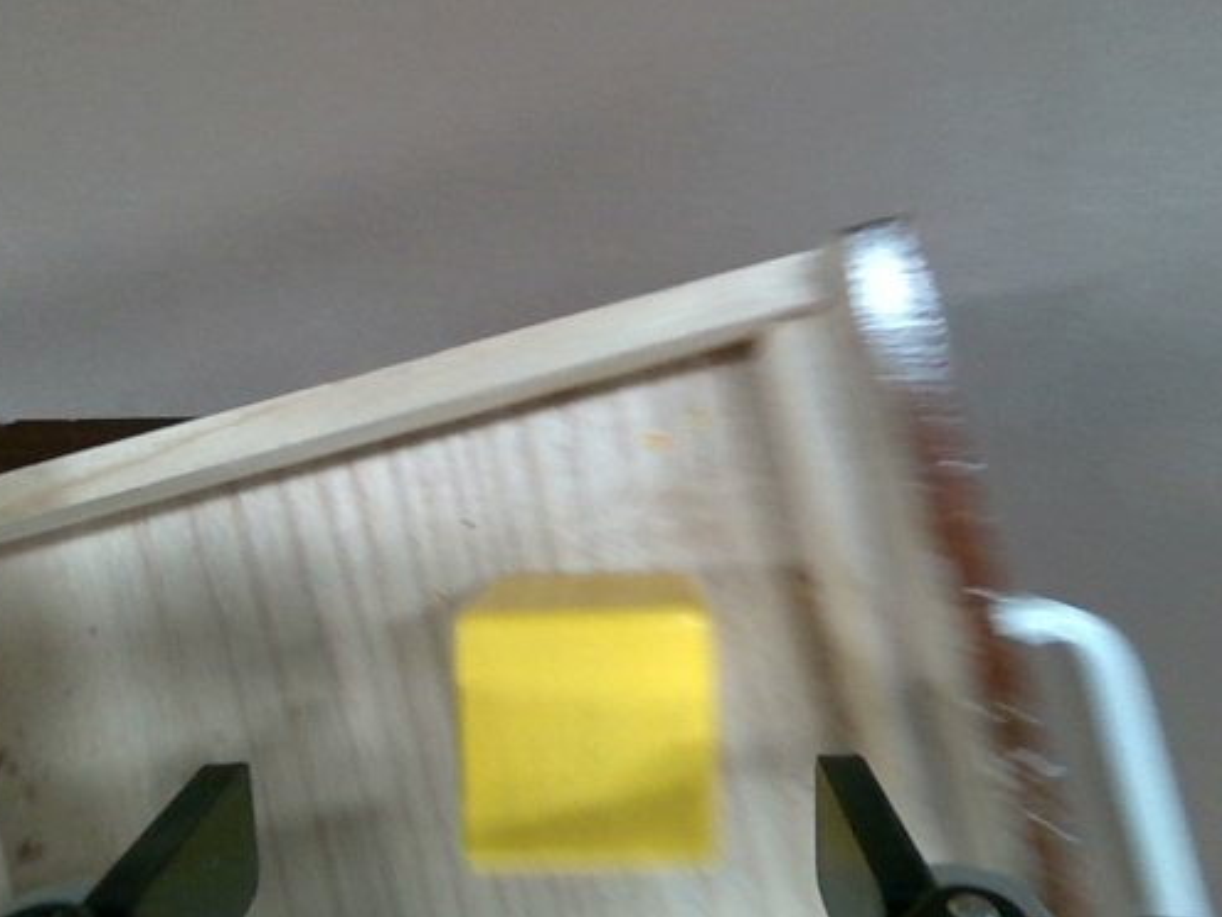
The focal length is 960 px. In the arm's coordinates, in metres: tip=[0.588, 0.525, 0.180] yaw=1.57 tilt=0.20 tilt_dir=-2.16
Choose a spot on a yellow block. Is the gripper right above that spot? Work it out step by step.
Yellow block: at (585, 671)
Going straight down, the gripper lands at: (569, 723)
Gap right in the image ≈ 0.004 m
Gap up in the image ≈ 0.011 m
Image right, in the arm's axes = (cos(yaw), sin(yaw)) = (cos(1.57), sin(1.57)) = (0.001, 1.000)
Image up, in the arm's axes = (-sin(yaw), cos(yaw)) = (-1.000, 0.001)
Move = gap right · image right + gap up · image up = 0.004 · (0.001, 1.000) + 0.011 · (-1.000, 0.001) = (-0.011, 0.004) m
Target = tip + move = (0.588, 0.525) + (-0.011, 0.004) = (0.577, 0.529) m
Distance to move = √((-0.011)² + 0.004²) = 0.012 m
Lined up (within 0.02 m)? 0.012 < 0.02, so yes
